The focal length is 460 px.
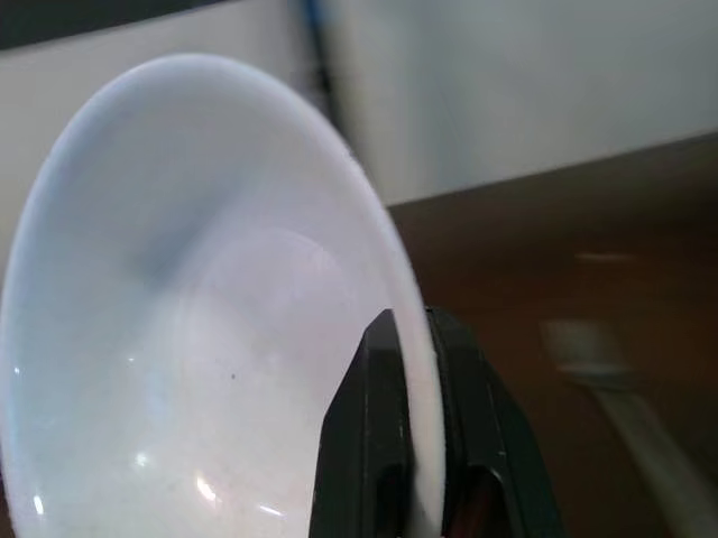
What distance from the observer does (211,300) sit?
0.143 meters

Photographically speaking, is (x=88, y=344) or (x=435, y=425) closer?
(x=435, y=425)

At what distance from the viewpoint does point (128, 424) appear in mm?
145

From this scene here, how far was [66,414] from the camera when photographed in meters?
0.144

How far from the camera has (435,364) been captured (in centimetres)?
7.1

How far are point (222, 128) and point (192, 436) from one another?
9.5 centimetres

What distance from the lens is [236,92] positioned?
9.2cm

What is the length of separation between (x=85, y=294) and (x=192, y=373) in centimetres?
4.2

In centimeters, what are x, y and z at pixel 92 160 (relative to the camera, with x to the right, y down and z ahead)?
(-7.2, -2.7, 12.2)

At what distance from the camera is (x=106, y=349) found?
147 millimetres

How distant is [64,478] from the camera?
0.140m

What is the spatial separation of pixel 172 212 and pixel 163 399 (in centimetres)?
6.0

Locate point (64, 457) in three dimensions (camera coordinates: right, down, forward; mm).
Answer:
(-92, 61, 142)

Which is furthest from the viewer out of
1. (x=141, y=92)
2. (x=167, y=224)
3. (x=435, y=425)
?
(x=167, y=224)

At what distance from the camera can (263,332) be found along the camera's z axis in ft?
0.440

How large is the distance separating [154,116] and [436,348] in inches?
3.44

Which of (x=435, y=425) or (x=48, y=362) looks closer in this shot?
(x=435, y=425)

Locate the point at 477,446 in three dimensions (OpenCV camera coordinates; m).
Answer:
(0.017, 0.026, 0.064)

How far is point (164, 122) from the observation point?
0.112m

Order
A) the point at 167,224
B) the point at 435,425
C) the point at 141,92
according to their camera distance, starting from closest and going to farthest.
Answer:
the point at 435,425
the point at 141,92
the point at 167,224

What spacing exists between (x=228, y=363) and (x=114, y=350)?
0.131ft

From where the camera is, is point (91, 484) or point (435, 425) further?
point (91, 484)
